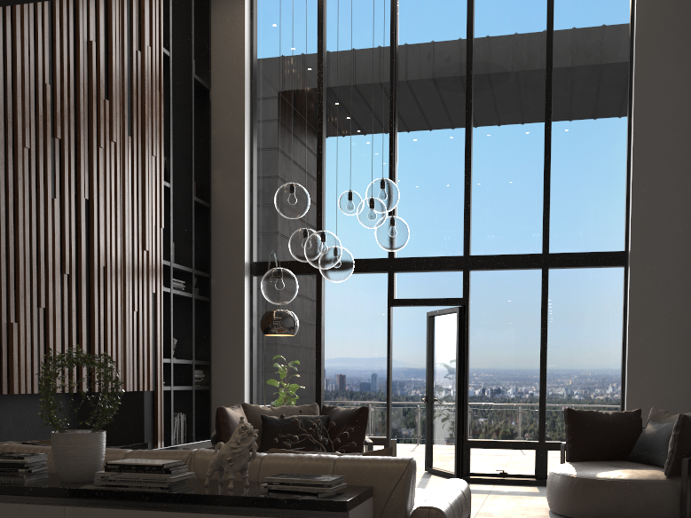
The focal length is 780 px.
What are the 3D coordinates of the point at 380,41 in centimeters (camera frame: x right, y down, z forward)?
(41, -242, 952)

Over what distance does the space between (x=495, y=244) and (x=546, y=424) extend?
2082 mm

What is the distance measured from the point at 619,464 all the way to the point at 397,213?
3913 millimetres

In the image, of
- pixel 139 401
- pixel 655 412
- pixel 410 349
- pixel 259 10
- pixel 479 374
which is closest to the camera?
pixel 655 412

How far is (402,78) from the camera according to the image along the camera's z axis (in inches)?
369

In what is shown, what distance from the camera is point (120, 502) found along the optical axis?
2882 mm

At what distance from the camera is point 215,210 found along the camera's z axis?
9.48 meters

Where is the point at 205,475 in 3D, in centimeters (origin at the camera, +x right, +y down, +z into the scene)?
(-60, 92, 324)

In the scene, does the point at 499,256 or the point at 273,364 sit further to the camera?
the point at 273,364

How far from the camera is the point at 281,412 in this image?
7.49 meters

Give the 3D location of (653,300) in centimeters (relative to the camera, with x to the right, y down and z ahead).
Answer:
(318, 42, 802)

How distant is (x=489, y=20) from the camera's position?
9213 millimetres

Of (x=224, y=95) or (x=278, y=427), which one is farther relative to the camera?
(x=224, y=95)

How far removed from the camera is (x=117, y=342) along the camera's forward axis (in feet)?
23.0

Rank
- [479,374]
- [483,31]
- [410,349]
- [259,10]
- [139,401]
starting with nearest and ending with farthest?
[139,401] < [479,374] < [483,31] < [259,10] < [410,349]

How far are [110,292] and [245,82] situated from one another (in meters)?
3.60

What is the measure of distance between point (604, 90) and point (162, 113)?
4625 mm

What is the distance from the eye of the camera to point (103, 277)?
6.92 metres

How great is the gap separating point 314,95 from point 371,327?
2.80m

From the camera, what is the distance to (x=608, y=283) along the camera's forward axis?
8.42 m

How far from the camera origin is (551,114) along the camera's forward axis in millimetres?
8763

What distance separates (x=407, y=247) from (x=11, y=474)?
251 inches

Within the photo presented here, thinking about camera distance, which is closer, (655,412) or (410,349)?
(655,412)
